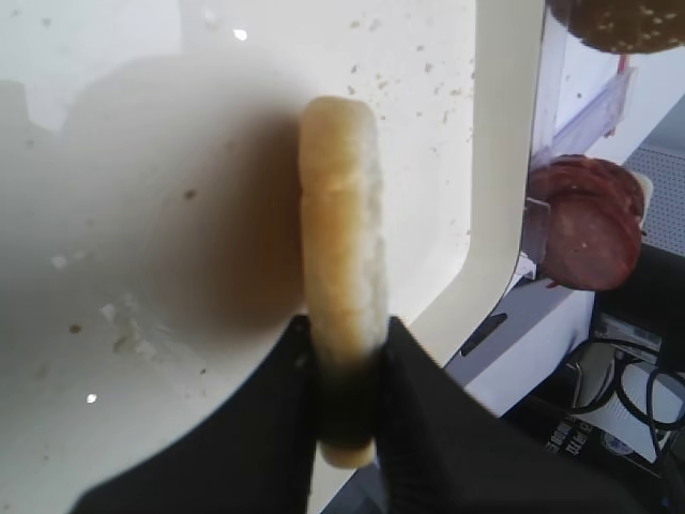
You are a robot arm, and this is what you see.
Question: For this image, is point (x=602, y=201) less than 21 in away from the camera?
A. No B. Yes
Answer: B

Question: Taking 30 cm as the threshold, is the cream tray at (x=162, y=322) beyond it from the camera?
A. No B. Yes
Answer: A

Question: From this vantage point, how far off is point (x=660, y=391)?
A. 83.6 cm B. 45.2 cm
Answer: B

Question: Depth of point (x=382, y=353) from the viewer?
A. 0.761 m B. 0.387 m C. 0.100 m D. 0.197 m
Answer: C

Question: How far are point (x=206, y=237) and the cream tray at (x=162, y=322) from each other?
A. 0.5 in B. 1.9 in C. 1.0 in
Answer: C

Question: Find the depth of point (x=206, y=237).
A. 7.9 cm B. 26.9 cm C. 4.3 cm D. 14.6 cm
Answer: D

